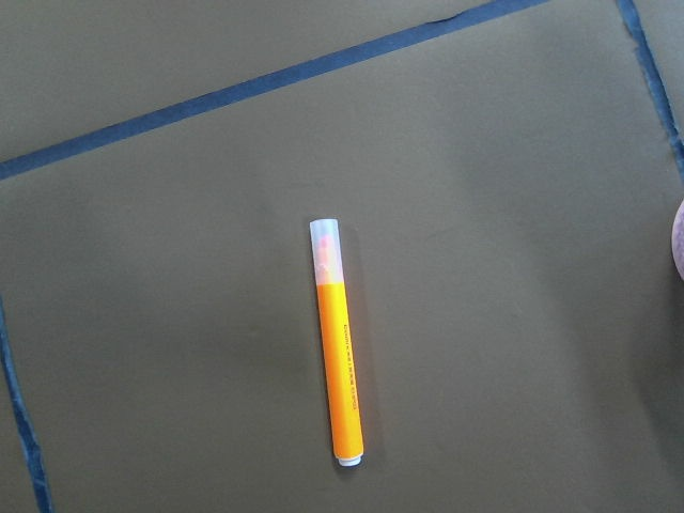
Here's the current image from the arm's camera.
<question>Give me the range from the camera to the surface at (x=115, y=285). Round it. Reply in plain English.</question>
<answer>29 cm, roughly.</answer>
<question>Say the depth of the surface at (x=5, y=470). Round it. Reply in plain English.</question>
<answer>Approximately 28 cm.</answer>
<question>The surface at (x=544, y=162): less than 50 cm from camera? Return a boolean.</question>
<answer>true</answer>
<question>Not the pixel distance, the real one: how far is the surface at (x=419, y=37) from the surface at (x=270, y=339)? Round it. Reply in plain English.</question>
<answer>About 19 cm apart.</answer>
